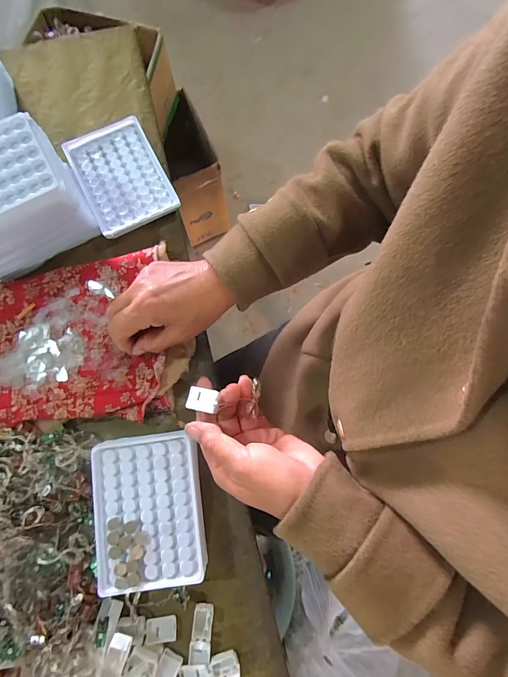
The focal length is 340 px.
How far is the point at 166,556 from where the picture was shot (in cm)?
30.6

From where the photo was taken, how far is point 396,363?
22.6 cm

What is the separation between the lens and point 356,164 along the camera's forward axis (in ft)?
1.04

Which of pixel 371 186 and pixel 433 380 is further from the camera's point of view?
pixel 371 186

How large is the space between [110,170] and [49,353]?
22.0 centimetres

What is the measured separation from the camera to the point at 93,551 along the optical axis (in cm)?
31.8

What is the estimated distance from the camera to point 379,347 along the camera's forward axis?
9.14 inches

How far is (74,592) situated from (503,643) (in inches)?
12.94

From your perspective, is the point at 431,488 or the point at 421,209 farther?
the point at 431,488

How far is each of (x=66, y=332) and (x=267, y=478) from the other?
259 mm

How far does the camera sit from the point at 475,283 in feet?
0.62

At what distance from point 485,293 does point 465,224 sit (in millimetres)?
39

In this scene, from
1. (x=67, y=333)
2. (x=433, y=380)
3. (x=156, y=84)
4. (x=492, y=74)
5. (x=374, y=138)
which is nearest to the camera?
(x=492, y=74)

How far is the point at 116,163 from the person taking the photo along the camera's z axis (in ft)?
1.30

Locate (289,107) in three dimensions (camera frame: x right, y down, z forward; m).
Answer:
(0.123, -0.821, 1.219)

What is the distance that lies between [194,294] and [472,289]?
0.21m

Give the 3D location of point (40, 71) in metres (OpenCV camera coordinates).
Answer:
(-0.271, -0.338, 0.428)

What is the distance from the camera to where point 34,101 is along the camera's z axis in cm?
41.9

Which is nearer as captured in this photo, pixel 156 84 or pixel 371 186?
pixel 371 186

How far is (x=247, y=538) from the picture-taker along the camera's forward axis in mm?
338

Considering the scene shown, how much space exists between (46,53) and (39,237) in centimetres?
28.2

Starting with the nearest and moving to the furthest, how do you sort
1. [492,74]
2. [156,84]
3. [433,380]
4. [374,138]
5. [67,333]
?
[492,74], [433,380], [374,138], [67,333], [156,84]

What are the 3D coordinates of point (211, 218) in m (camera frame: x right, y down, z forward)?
(-0.130, -0.358, 1.020)
